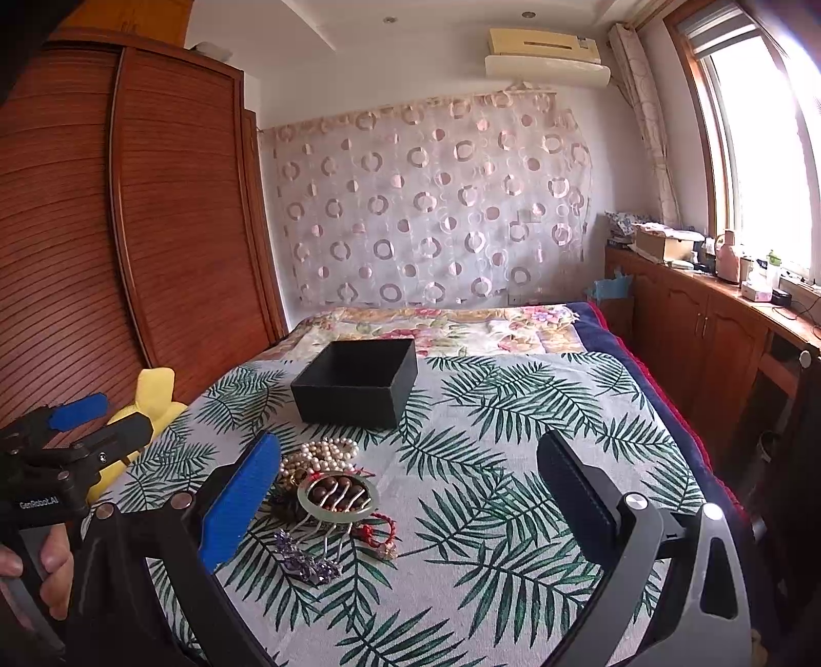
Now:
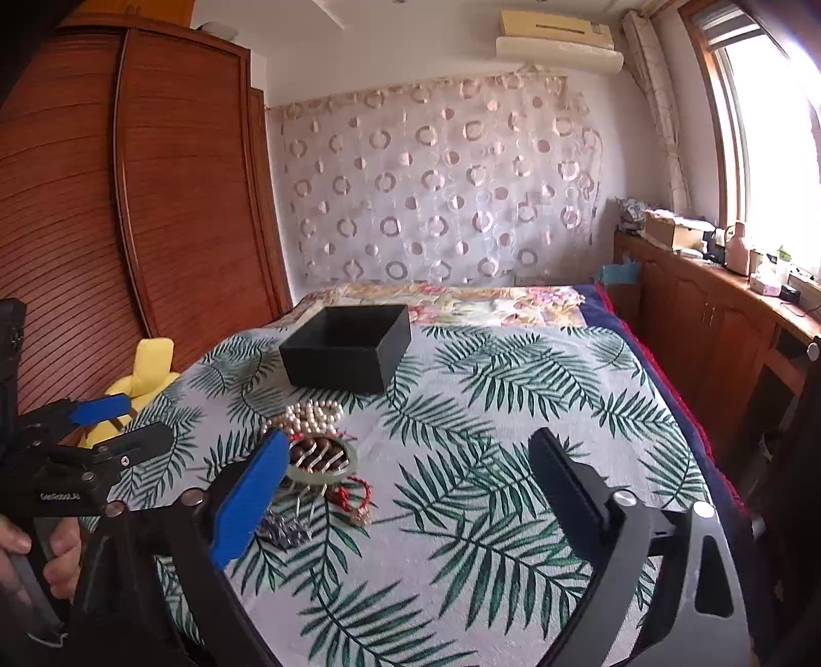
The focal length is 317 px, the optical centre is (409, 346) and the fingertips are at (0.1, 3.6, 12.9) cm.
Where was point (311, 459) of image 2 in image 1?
[334, 498]
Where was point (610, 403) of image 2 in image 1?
[613, 428]
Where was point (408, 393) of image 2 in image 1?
[420, 428]
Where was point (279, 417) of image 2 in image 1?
[295, 455]
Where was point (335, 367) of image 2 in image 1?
[348, 404]
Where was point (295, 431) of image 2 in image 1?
[315, 470]
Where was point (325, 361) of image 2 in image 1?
[337, 399]
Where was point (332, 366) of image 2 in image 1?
[344, 403]
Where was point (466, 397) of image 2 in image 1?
[477, 430]
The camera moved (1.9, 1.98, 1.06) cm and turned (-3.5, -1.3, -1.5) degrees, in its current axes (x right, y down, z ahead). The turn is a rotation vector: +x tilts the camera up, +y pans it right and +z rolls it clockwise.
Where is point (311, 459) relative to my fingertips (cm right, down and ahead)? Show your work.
In image 1: (334, 498)
Lens distortion: significant, but it mostly cancels in the depth
Without the rotation = (334, 498) rotated by (3.5, 1.3, 1.5) degrees = (340, 472)
Shift in x = 340 − 311 = 29 px
Pixels from centre = 340 − 409 = -69 px
Depth = (focal length × move right − pixels from centre × move ahead) ÷ shift = (317 × 1.9 − (-69) × 1.06) ÷ 29 = (602.3 − (-73.14)) ÷ 29 = 675.44 ÷ 29 = 23.3 cm
Right of the camera ≈ -7.8 cm
Down from the camera ≈ 9.1 cm
From the fingertips = (right, down, depth) − fingertips = (-7.8, 9.1, 23.3) − (0.1, 3.6, 12.9) = (-7.9, 5.5, 10.4) cm
Is that point where the fingertips would close? no
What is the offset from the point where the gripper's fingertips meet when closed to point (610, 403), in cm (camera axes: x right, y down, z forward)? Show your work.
In image 1: (613, 428)
Lens distortion: too large to triangulate
Depth ≈ 27.4 cm
Right of the camera ≈ 20.8 cm
Down from the camera ≈ 5.9 cm
From the fingertips = (right, down, depth) − fingertips = (20.8, 5.9, 27.4) − (0.1, 3.6, 12.9) = (20.7, 2.3, 14.5) cm
Is that point where the fingertips would close? no
